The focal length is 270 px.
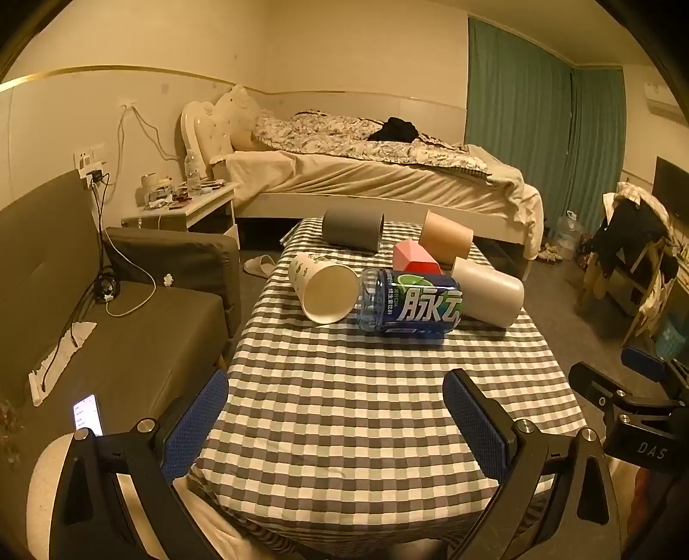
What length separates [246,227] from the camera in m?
1.66

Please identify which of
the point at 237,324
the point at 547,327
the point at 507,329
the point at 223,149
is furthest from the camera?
the point at 223,149

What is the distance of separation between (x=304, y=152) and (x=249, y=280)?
0.75m

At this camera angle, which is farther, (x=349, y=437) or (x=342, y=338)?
(x=342, y=338)

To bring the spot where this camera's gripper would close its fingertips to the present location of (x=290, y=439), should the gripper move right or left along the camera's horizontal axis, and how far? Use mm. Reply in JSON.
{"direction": "left", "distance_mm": 35}

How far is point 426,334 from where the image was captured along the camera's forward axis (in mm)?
294

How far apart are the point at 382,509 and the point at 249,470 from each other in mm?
101

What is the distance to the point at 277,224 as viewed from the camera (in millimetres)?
1710

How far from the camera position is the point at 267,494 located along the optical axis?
0.15 meters

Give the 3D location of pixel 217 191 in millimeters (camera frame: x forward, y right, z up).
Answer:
(1024, -517, 455)

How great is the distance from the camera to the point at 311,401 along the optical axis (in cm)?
21.8

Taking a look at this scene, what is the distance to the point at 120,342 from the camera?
0.49 metres

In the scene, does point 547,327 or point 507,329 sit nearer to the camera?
point 507,329

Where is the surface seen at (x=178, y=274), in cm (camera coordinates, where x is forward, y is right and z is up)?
(69.7, -46.7, 6.3)

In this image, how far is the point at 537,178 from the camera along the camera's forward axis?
2.29 metres

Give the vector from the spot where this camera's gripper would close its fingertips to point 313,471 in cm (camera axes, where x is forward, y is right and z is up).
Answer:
(3.5, -1.6, -9.7)

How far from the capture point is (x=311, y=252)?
0.44 m

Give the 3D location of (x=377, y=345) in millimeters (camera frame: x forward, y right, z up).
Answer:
(279, 46, -54)

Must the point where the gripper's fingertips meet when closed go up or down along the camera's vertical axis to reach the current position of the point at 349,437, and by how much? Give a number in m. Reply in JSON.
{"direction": "down", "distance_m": 0.079}

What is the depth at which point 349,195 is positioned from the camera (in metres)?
1.27

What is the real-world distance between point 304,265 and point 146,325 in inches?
20.86

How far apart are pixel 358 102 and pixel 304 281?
8.812 feet

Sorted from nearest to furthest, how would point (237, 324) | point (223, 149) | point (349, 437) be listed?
1. point (349, 437)
2. point (237, 324)
3. point (223, 149)

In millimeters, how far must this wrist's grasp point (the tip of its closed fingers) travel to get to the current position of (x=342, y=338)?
156

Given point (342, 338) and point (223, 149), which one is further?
point (223, 149)

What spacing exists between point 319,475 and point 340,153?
1407mm

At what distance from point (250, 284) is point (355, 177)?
740mm
